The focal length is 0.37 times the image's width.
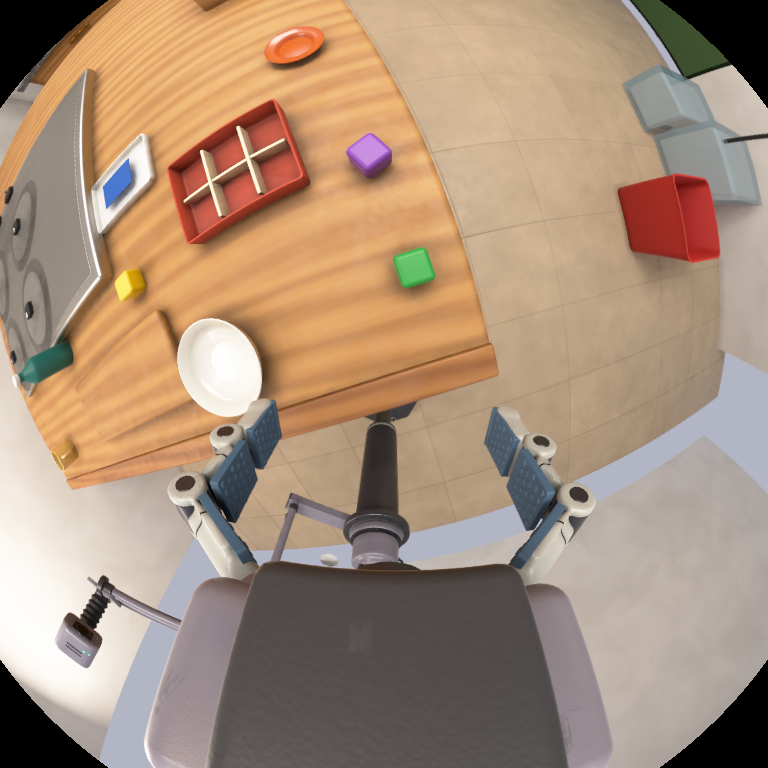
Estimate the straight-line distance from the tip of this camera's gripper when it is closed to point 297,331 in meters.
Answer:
0.358

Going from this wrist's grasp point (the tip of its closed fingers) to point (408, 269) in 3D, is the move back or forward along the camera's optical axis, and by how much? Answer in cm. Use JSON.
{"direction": "forward", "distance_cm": 22.3}

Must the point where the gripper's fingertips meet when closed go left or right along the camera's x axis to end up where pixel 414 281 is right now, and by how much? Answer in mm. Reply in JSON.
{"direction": "right", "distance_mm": 41}

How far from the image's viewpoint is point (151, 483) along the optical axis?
1.463m

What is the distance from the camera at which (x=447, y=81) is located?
2.654 feet

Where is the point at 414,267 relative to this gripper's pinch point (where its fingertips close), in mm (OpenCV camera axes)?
(41, -176, 222)

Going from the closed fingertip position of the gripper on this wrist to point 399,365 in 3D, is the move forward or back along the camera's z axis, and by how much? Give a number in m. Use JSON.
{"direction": "forward", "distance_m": 0.331}

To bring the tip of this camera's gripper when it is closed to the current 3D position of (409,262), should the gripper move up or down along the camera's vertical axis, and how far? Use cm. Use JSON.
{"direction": "up", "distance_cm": 18.2}

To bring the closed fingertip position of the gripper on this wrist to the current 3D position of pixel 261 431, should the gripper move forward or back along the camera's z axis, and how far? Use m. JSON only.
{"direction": "back", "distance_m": 0.024}

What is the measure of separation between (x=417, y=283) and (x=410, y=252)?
0.044 metres

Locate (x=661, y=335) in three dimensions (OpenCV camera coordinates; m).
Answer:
(1.909, -0.334, 1.276)

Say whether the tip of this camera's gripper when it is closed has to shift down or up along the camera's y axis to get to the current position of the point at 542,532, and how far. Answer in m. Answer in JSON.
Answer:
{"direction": "down", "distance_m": 0.024}

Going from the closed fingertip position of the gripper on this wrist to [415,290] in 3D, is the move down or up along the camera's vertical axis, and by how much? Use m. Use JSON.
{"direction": "up", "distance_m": 0.163}

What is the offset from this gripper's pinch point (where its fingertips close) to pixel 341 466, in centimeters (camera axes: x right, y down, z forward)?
(-26.2, 48.9, 155.2)

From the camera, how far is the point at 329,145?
1.071 feet

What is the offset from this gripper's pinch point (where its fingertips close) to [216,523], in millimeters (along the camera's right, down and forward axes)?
(-48, 21, -74)

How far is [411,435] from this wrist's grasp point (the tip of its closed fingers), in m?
1.482

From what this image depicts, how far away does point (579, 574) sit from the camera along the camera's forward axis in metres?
1.407

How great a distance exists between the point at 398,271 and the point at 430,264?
0.045 meters
